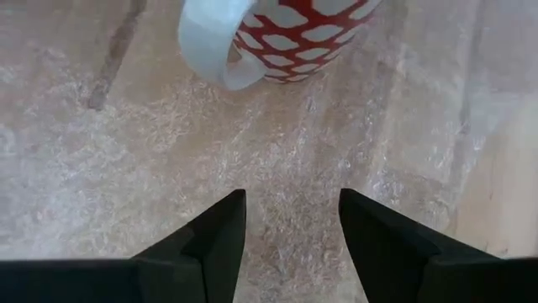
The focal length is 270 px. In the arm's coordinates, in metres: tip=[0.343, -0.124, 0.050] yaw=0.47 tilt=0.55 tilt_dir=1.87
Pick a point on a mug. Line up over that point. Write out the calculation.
Mug: pixel (288, 34)
Where the gripper would land: (277, 205)
Error right in the picture ≈ -0.003 m
Error up in the picture ≈ 0.069 m
Picture right, in the arm's axes = (cos(yaw), sin(yaw)) = (cos(0.47), sin(0.47)) = (0.892, 0.453)
Picture up, in the arm's axes = (-sin(yaw), cos(yaw)) = (-0.453, 0.892)
Move = error right · picture right + error up · picture up = -0.003 · (0.892, 0.453) + 0.069 · (-0.453, 0.892) = (-0.034, 0.060) m
Goal = tip + move = (0.343, -0.124) + (-0.034, 0.060) = (0.309, -0.064) m
Length of the move = √((-0.034)² + 0.060²) = 0.069 m
Lined up before the move (within 0.02 m)? 0.069 ≥ 0.02, so no
